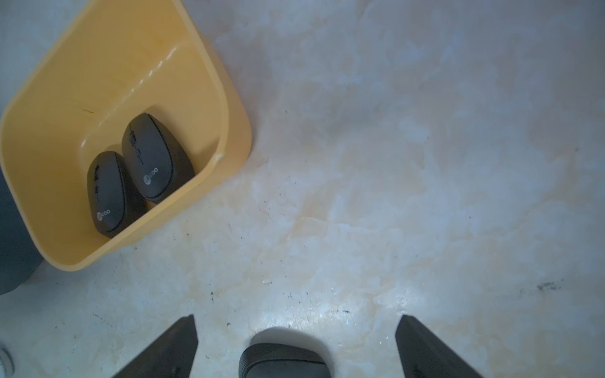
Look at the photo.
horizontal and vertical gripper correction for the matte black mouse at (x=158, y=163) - left: 13.5 cm, up: 2.5 cm
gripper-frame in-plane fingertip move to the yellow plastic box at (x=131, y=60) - left: 17.0 cm, up: 10.7 cm
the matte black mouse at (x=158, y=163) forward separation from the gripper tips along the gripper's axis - 13.0 cm
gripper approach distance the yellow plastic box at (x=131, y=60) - 18.3 cm
